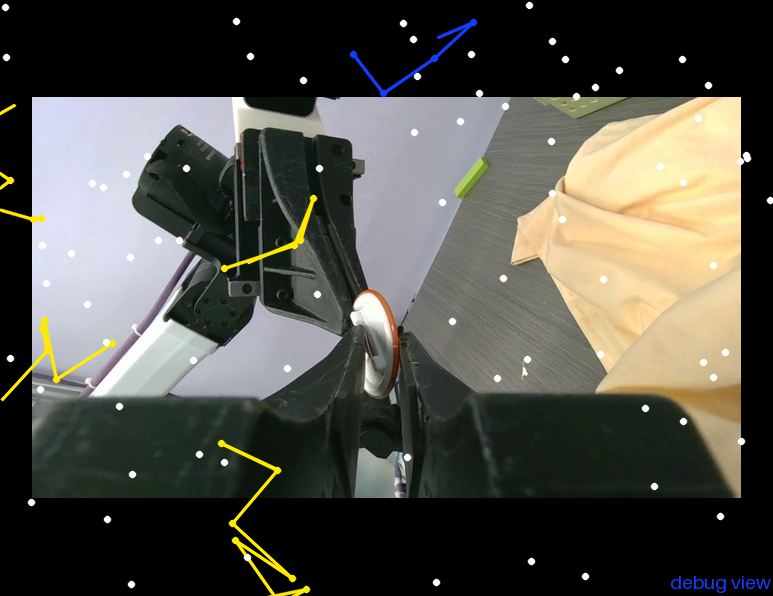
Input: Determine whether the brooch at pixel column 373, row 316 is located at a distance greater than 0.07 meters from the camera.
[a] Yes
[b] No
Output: [a]
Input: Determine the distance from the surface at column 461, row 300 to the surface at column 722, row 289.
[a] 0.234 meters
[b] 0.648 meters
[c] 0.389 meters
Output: [c]
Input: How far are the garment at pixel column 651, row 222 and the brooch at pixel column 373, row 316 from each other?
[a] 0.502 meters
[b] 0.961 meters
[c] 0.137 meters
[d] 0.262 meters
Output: [d]
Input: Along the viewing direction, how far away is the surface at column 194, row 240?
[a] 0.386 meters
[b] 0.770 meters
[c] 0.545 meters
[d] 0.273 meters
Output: [d]
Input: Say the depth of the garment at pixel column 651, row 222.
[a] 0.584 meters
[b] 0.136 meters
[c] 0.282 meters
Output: [c]
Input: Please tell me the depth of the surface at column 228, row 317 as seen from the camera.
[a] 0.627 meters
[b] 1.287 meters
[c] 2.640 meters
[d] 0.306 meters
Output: [d]
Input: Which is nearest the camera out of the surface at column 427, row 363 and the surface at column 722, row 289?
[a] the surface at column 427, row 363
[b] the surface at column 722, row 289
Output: [a]
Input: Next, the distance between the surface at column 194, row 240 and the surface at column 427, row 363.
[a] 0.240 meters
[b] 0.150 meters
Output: [a]
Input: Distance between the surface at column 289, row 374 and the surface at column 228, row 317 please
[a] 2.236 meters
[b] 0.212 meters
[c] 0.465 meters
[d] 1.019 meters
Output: [c]
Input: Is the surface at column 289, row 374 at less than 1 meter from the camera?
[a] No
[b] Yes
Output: [b]
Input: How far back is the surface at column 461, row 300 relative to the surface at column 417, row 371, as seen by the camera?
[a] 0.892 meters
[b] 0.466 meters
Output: [b]
